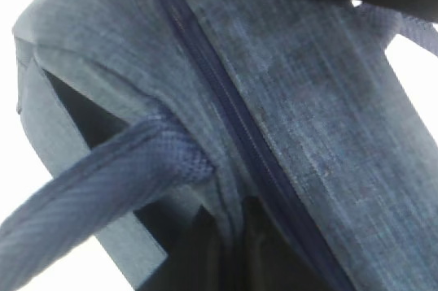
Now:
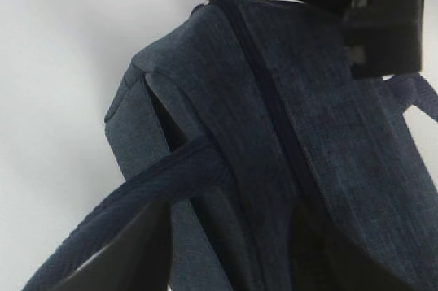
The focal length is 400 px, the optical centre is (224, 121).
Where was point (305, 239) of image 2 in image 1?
on the gripper
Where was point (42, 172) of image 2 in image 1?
out of view
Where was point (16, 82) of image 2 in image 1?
out of view
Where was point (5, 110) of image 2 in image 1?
out of view
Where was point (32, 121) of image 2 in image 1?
out of view
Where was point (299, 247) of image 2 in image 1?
on the gripper
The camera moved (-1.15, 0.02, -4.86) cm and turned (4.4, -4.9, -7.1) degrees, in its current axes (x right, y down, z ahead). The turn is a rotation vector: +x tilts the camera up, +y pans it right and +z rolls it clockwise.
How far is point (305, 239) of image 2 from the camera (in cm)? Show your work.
Same point in image 1: it moves with the camera, so can't triangulate
Depth ≈ 10.1 cm
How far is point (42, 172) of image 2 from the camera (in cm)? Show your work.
Same point in image 1: out of view, so can't triangulate
Depth ≈ 30.5 cm
